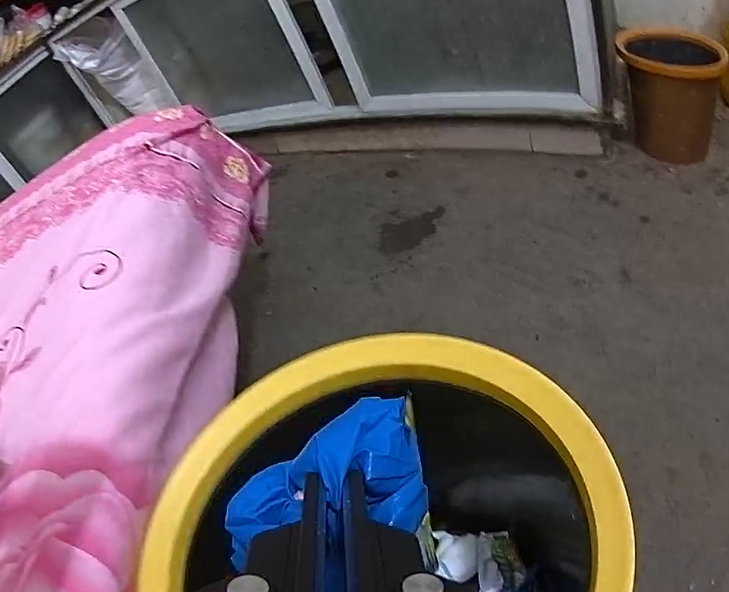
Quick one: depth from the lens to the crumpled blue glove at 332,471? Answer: About 4.8in.
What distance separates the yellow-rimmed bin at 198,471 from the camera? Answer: About 11.8in.
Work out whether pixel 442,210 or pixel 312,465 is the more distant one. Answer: Pixel 442,210.
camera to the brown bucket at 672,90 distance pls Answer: About 35.2in.
